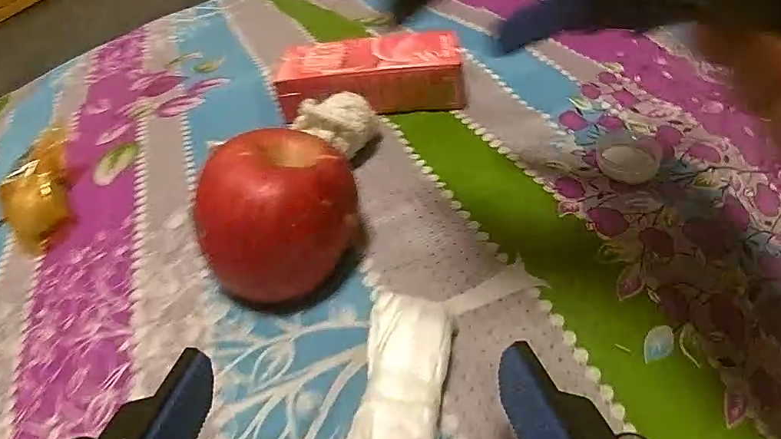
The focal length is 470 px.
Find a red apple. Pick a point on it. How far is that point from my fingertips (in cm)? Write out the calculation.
Where the fingertips would meet: pixel (357, 359), depth ~ 13.1 cm
Red apple: pixel (274, 212), depth ~ 19.5 cm
Forward = object depth - fingertip depth = 19.5 - 13.1 = 6.4 cm
Right of the fingertips ~ -3.5 cm
Down from the fingertips ~ -4.5 cm
Straight-line distance = sqrt(forward**2 + right**2 + down**2) = sqrt(6.4**2 + (-3.5)**2 + (-4.5)**2) = 8.6 cm
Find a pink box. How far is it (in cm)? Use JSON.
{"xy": [402, 70], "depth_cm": 30.4}
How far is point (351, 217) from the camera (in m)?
0.21
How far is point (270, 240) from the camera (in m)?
0.20
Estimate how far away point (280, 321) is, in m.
0.21
